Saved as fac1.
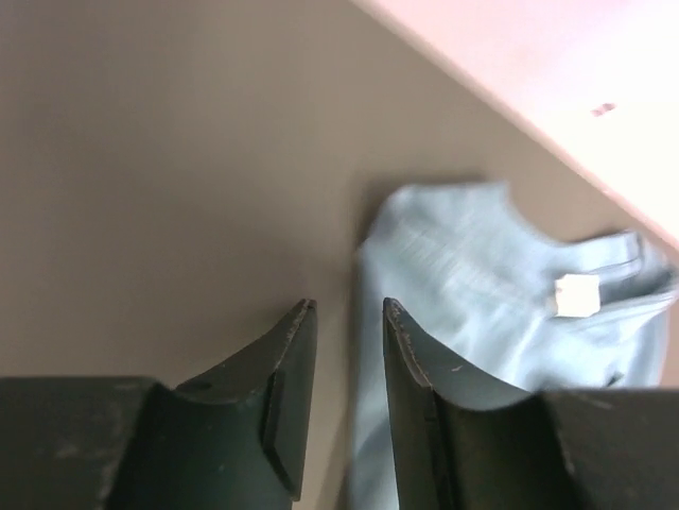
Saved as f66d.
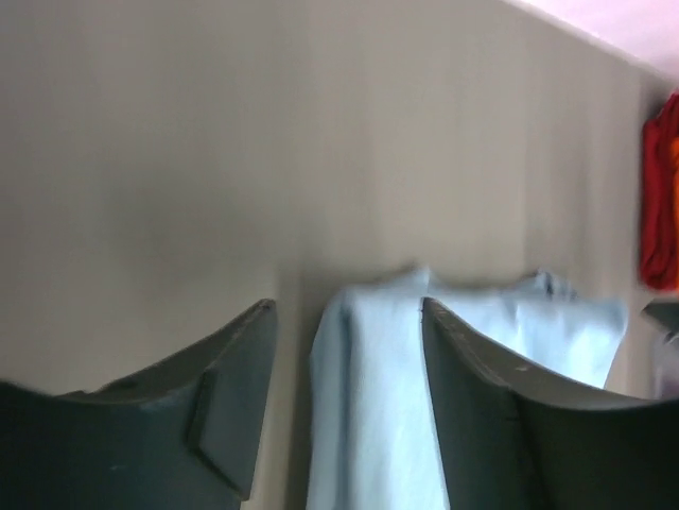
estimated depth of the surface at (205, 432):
7.8 cm.
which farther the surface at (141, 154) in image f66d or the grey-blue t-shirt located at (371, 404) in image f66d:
The grey-blue t-shirt located at (371, 404) in image f66d.
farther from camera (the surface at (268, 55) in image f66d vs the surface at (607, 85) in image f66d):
The surface at (607, 85) in image f66d.
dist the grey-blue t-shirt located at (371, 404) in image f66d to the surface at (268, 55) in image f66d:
15.4 cm.
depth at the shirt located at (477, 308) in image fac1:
18.2 cm.
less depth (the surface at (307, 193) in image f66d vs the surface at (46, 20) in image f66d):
The surface at (46, 20) in image f66d.
